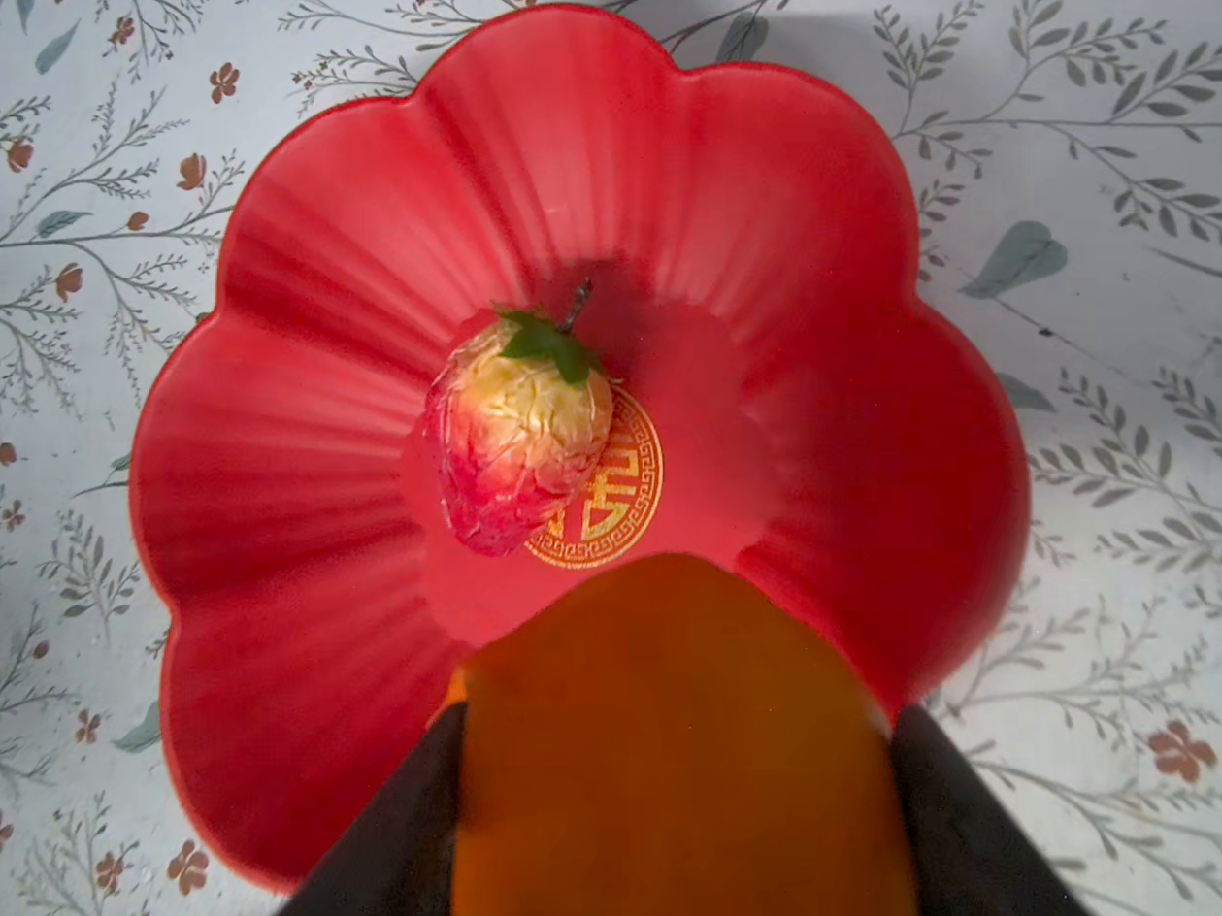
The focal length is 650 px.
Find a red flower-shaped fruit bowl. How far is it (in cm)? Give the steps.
Location: (816, 440)
Opposite edges: (134, 527), (919, 301)
Apparent size = √((919 − 134)² + (527 − 301)²) = 817 px
Real size ≈ 23.9 cm
Distance = focal length × real size ÷ apparent size = 650 × 23.9 ÷ 817 = 19.0 cm
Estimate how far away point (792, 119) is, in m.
0.175
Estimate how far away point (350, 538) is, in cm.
22.5
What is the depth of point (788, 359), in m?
0.203
